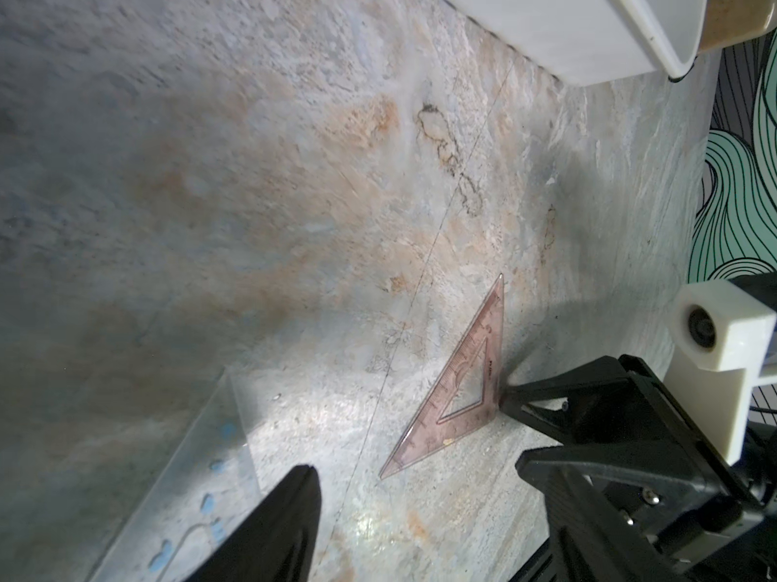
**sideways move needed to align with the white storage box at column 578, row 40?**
right by 2.6 inches

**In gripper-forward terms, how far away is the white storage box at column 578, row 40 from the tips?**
4.8 inches

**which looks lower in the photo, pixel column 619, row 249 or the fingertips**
the fingertips

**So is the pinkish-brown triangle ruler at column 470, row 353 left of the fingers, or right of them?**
right

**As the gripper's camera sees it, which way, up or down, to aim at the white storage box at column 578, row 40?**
up

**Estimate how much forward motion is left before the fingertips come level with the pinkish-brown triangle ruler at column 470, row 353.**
3.5 inches

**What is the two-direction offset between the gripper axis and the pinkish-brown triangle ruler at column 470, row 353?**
right by 0.8 inches, down by 0.9 inches

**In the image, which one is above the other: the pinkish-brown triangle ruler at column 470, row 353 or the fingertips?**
the pinkish-brown triangle ruler at column 470, row 353

